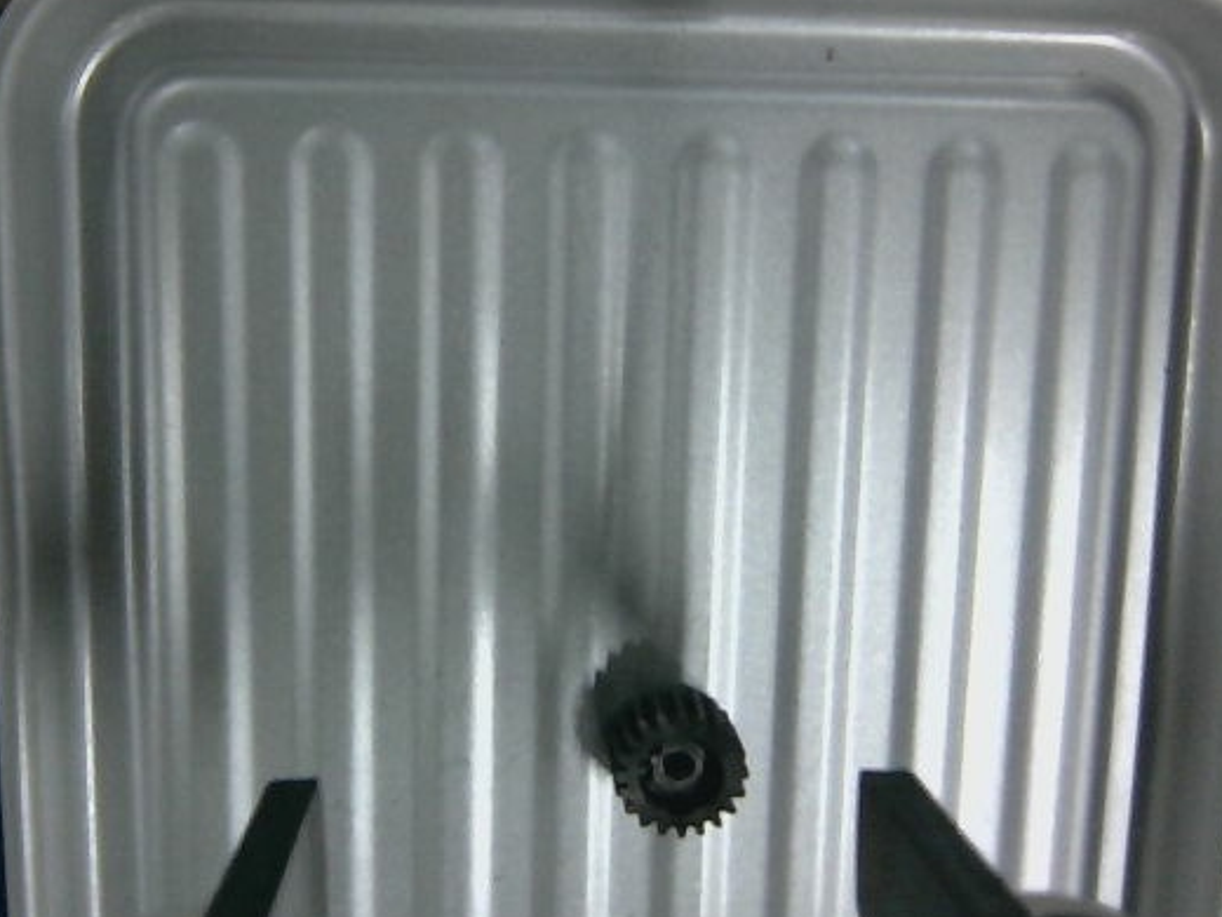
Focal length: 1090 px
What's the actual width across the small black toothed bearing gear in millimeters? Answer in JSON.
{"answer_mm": 21}

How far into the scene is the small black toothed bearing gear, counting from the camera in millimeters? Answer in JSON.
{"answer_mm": 178}

